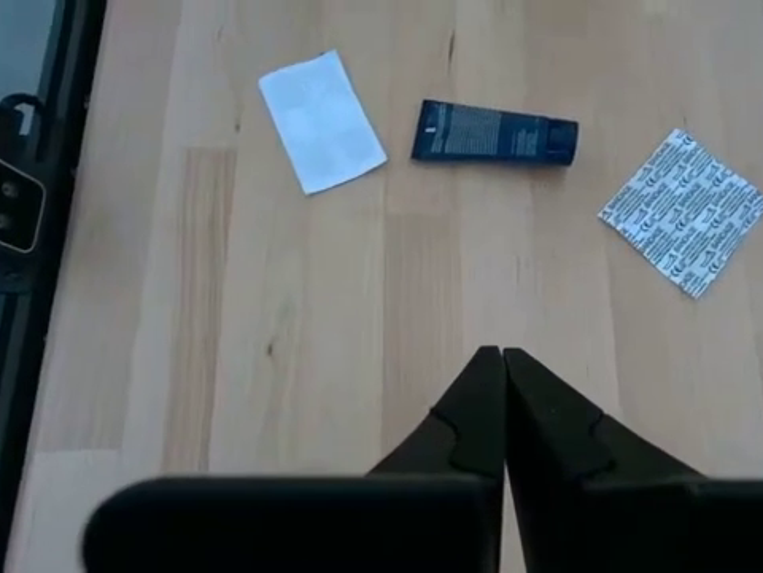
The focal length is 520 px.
- In the real world, how wide is the blister pack, in cm? Tell me briefly.
- Approximately 8.1cm.
